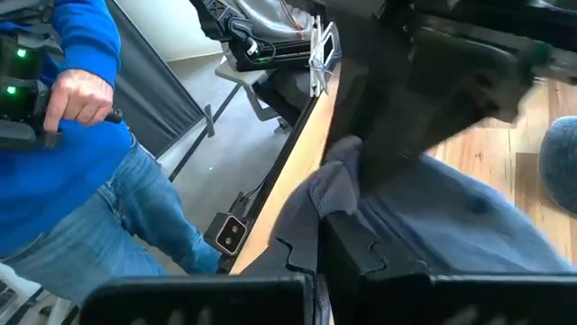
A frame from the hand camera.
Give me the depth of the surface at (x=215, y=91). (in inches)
104.8 in
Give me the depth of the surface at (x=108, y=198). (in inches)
26.6 in
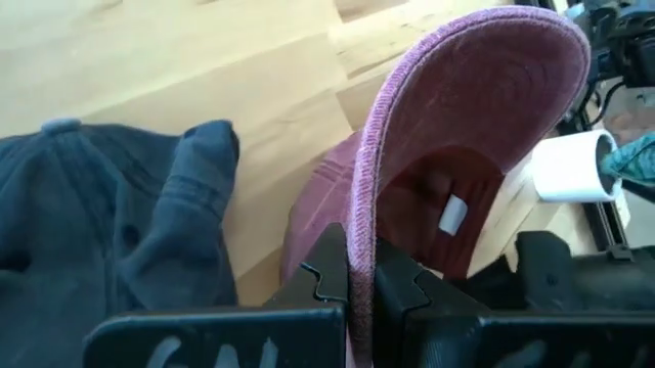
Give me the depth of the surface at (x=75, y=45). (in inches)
7.5 in
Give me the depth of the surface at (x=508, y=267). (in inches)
10.0 in
